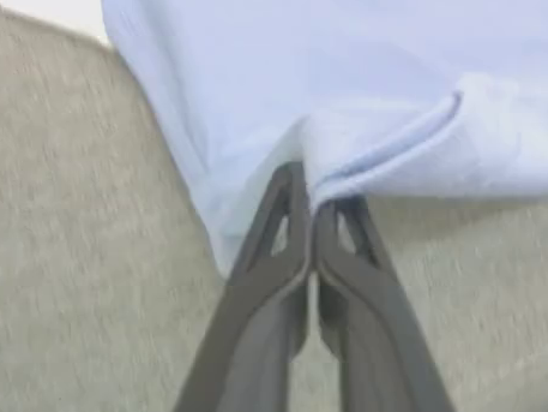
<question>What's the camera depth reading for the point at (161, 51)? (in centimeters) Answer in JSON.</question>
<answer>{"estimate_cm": 20.2}</answer>
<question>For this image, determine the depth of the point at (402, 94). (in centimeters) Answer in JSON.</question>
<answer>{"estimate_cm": 21.2}</answer>
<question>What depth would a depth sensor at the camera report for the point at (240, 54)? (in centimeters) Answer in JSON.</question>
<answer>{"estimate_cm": 20.5}</answer>
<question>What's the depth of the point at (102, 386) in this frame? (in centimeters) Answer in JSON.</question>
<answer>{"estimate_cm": 18.9}</answer>
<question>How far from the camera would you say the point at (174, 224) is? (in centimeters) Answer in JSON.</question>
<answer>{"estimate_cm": 19.6}</answer>
